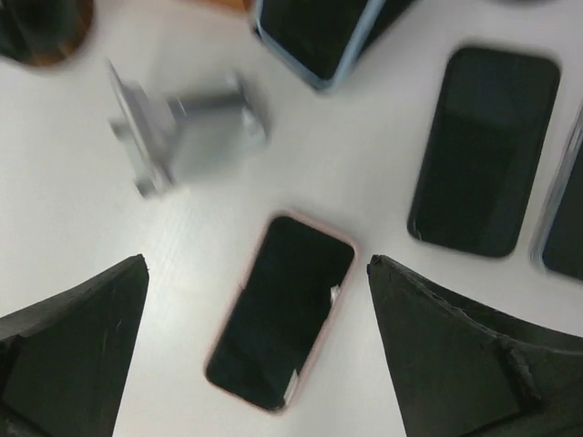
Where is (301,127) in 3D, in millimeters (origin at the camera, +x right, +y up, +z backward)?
(7, 69, -302)

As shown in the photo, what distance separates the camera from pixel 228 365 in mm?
299

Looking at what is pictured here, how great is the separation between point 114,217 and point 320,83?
0.192 m

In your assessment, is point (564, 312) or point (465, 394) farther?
point (564, 312)

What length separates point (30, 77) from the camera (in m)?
0.313

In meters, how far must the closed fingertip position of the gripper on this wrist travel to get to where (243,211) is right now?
0.160

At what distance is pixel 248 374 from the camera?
298 mm

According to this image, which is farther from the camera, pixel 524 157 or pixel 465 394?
pixel 524 157

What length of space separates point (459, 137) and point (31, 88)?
342 mm

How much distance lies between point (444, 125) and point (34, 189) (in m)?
0.330

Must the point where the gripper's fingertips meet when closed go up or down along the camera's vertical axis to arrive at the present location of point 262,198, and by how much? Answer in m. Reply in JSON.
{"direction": "up", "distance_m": 0.032}

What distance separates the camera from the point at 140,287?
0.451ft

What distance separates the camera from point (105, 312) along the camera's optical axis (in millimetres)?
105

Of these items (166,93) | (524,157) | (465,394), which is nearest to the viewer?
(465,394)

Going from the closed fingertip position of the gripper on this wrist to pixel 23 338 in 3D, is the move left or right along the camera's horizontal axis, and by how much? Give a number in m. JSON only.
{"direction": "left", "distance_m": 0.037}

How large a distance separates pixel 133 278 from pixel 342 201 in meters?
0.198

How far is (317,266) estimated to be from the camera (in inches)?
11.64

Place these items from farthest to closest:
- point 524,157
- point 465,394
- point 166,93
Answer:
point 166,93 → point 524,157 → point 465,394

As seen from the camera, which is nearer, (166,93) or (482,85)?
(482,85)

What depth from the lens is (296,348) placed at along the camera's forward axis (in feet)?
0.974

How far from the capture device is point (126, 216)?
31.1 cm

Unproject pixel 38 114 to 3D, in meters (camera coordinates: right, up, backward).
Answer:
(-0.213, 0.088, -0.314)

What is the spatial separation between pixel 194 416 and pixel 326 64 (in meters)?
0.285

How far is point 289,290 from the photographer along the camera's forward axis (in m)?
0.296

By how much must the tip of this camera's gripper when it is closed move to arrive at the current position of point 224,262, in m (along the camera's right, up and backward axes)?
(-0.040, -0.018, -0.159)

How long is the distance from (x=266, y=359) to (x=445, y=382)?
223mm

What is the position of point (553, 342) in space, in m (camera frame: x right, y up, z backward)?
(0.045, -0.022, -0.071)
